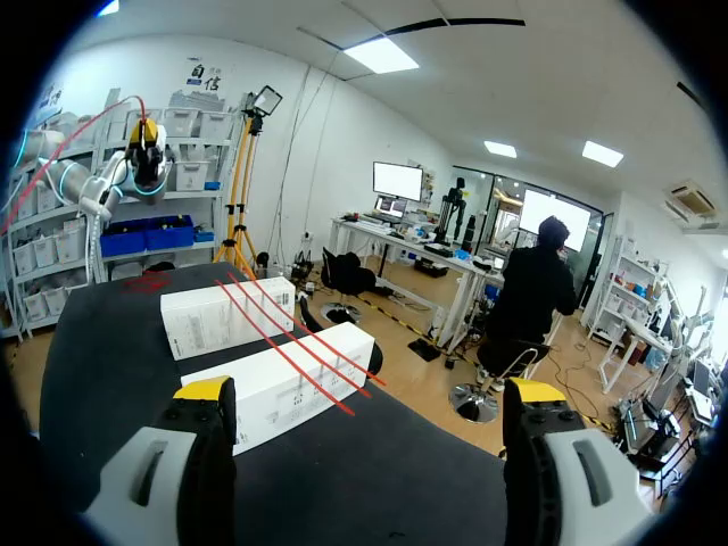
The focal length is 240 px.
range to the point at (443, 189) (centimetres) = 558
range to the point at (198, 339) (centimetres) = 35
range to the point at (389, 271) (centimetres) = 372
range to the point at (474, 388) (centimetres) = 147
